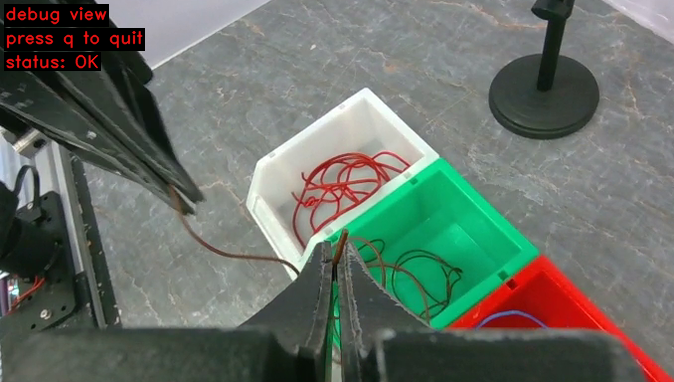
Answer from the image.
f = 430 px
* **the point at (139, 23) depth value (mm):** 708
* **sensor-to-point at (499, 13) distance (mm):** 574
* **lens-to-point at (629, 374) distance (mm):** 31
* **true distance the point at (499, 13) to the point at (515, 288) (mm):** 407
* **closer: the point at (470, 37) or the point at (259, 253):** point at (259, 253)
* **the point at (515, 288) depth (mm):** 325
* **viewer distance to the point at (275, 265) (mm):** 473
